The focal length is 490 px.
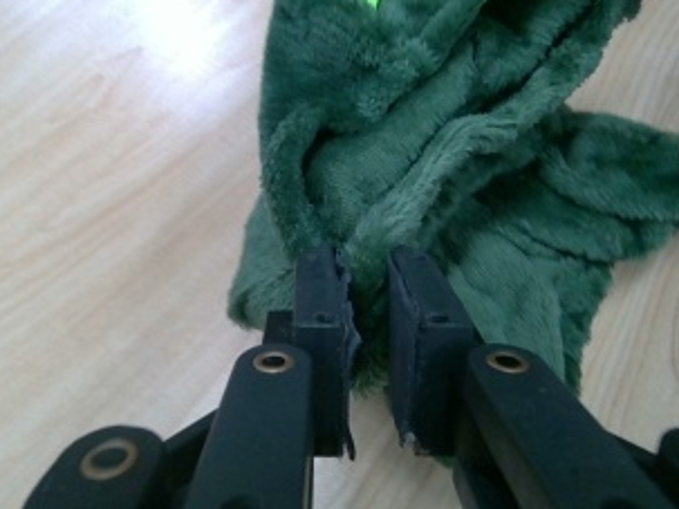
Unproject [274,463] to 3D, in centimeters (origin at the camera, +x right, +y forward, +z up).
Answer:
(-0.7, 5.3, -2.3)

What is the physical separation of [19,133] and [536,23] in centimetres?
22.3

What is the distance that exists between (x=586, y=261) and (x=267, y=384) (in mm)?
143

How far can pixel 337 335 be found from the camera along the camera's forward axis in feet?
0.252

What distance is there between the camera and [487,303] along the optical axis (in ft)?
0.496

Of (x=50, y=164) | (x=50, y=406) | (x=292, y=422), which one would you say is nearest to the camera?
(x=292, y=422)

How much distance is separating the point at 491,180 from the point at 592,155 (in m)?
0.034

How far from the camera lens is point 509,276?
0.161m

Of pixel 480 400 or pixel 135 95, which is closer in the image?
pixel 480 400

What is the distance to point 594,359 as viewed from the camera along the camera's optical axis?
0.564ft

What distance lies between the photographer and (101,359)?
17.1 centimetres

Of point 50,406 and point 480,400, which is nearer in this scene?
point 480,400

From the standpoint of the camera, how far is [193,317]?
0.586ft

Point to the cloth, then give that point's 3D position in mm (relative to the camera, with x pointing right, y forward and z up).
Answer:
[462, 124], at (29, 117, 31)

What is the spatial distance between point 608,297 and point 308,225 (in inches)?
5.22

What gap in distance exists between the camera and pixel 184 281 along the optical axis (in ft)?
0.609

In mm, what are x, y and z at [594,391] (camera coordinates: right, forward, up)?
(85, 167, -46)

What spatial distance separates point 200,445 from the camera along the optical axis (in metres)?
0.068
